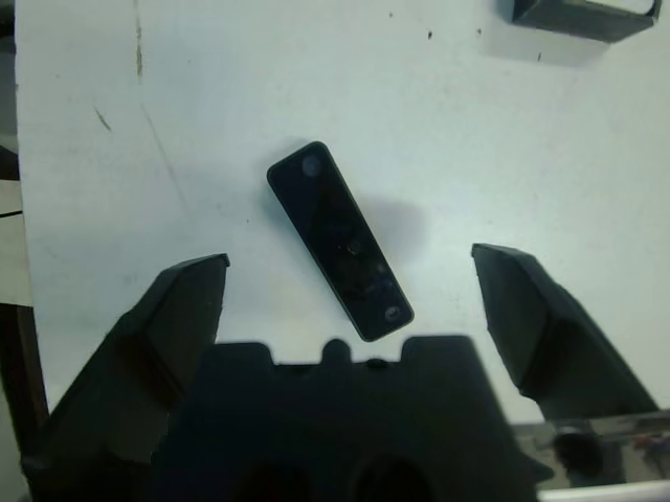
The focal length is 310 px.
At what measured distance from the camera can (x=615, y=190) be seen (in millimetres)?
156

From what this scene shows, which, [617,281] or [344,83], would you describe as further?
[617,281]

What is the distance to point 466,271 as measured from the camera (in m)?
0.165

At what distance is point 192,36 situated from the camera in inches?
5.17

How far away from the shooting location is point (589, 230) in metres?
0.162

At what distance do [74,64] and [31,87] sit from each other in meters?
0.024

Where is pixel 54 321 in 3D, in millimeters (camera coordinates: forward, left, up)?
(165, 157, -29)

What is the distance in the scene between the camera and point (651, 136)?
0.490 feet

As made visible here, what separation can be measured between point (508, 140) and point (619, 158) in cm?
5.9

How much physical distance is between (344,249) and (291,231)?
0.032 metres

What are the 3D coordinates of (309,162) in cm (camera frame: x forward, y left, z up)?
(13.2, 1.5, 4.5)

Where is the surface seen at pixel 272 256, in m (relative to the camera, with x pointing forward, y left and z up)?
(0.160, 0.038, 0.006)

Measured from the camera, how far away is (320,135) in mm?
145

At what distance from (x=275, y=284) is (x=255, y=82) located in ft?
0.313

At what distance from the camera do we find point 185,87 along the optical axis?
0.137 metres

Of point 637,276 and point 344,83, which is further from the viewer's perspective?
point 637,276

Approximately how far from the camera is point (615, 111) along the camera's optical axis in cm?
14.6

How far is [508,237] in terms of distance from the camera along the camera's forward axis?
16.1cm

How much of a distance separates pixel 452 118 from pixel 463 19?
40 millimetres

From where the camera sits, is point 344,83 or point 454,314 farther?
point 454,314

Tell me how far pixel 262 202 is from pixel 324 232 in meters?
0.037
